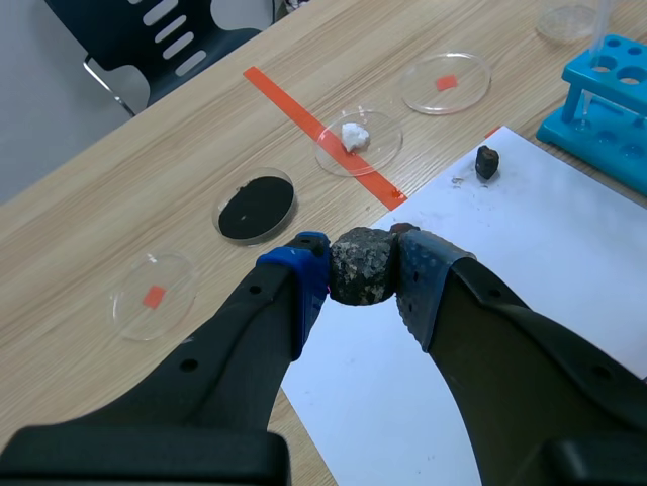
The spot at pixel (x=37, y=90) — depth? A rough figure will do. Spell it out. ninety-four centimetres
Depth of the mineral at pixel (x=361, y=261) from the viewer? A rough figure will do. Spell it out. fourteen centimetres
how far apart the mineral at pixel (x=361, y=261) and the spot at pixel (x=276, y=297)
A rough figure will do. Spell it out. four centimetres
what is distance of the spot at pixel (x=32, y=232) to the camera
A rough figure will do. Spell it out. forty-nine centimetres
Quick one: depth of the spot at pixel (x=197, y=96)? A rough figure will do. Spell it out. fifty-four centimetres
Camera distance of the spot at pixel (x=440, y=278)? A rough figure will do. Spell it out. twelve centimetres
